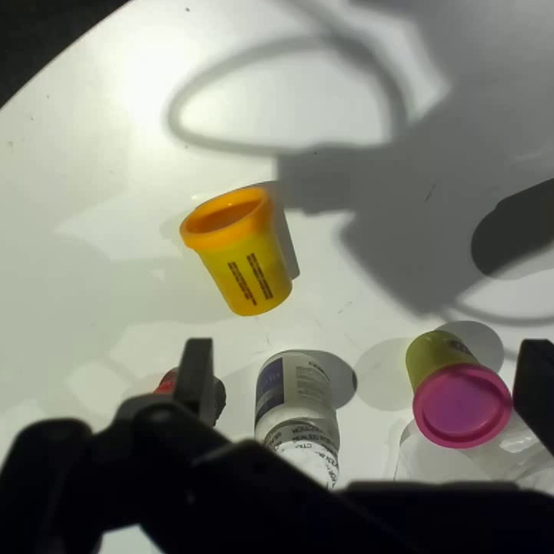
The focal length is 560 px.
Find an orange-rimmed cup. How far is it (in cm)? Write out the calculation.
Location: (245, 261)
Opposite edges: (222, 194), (258, 314)
Span in pixels = √((258 - 222)² + (314 - 194)²) = 125 px
Physical span ≈ 6.9 cm
Depth = focal length × physical span / span in pixels = 560 × 6.9 / 125 = 30.9 cm
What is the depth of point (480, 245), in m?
0.325
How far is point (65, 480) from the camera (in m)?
0.095
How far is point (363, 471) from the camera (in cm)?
39.0
